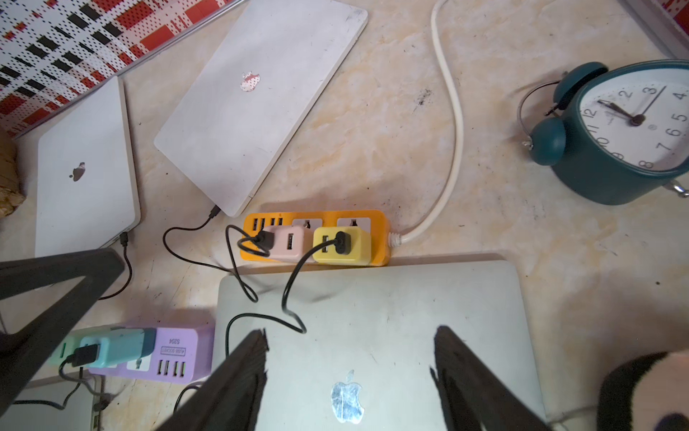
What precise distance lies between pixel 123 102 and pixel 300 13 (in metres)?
0.359

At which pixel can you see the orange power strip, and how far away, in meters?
(380, 231), 0.224 meters

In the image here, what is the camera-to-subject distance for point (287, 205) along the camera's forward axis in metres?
0.295

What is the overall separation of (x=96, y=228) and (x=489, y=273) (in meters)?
0.530

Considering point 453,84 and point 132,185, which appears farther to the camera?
point 132,185

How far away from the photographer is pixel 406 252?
0.242 metres

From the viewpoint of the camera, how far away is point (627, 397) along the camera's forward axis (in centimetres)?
14.6

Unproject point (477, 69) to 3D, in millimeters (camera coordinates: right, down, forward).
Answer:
(146, -148, 268)

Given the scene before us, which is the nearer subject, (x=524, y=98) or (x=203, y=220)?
(x=524, y=98)

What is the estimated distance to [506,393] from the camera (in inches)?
2.60

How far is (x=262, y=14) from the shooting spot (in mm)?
377

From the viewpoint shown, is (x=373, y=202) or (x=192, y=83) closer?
(x=373, y=202)

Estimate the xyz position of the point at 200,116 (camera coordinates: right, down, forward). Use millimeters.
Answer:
(-219, -133, 361)

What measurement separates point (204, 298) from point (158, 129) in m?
0.289

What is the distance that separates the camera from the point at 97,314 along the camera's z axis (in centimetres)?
34.4

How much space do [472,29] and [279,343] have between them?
1.276ft

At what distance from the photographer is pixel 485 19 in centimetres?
28.0

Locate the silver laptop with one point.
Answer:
(373,298)

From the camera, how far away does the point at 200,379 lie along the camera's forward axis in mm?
254
